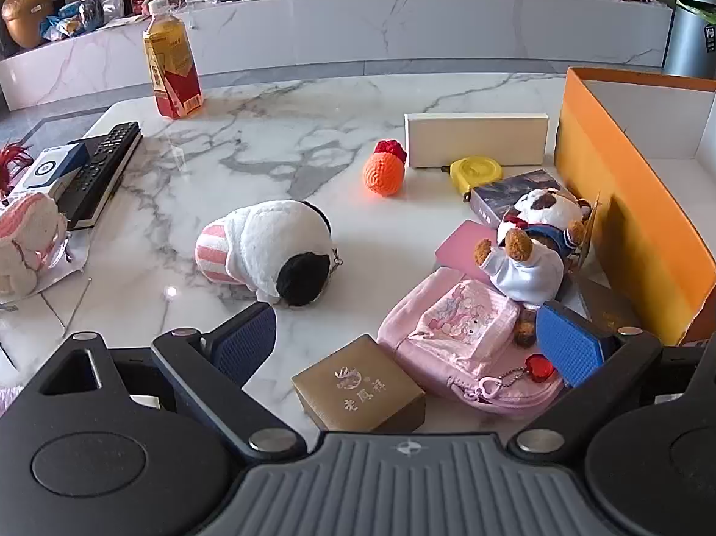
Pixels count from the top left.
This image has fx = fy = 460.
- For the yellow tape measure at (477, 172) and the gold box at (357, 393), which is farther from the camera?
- the yellow tape measure
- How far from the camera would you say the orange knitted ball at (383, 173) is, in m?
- approximately 0.434 m
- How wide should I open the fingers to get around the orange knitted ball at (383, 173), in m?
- approximately 0.039 m
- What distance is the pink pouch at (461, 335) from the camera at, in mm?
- approximately 281 mm
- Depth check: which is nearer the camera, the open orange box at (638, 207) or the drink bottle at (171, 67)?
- the open orange box
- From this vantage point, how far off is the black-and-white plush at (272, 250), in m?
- approximately 0.307 m
